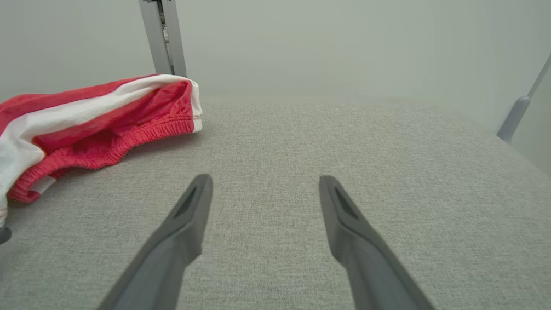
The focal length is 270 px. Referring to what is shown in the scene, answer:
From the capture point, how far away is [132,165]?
0.252 m

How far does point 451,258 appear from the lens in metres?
0.196

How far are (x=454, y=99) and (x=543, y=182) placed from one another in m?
0.584

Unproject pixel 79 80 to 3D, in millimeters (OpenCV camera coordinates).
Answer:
(-509, -194, 661)

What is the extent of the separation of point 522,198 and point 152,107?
1.191 ft

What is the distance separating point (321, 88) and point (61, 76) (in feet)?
2.227

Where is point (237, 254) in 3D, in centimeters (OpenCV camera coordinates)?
(-2.6, 7.0, 18.6)

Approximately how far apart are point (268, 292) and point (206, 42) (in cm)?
61.6

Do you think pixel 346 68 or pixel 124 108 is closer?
pixel 124 108

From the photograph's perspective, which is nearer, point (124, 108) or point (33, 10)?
point (124, 108)

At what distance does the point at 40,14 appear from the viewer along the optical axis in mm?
568

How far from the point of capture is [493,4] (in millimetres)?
649

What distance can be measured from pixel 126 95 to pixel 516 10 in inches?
34.47

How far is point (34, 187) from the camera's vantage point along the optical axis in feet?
0.682

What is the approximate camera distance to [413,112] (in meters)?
0.398

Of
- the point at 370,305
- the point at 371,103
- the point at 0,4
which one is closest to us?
the point at 370,305

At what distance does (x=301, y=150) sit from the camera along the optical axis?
0.288 metres

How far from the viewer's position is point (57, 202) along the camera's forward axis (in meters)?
0.210

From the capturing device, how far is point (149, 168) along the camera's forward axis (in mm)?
249

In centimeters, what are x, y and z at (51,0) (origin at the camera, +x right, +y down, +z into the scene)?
(-50.1, -34.7, 55.6)

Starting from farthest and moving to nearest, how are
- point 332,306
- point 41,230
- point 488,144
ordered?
point 488,144 > point 41,230 > point 332,306

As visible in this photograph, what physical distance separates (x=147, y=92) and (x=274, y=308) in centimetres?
22.8
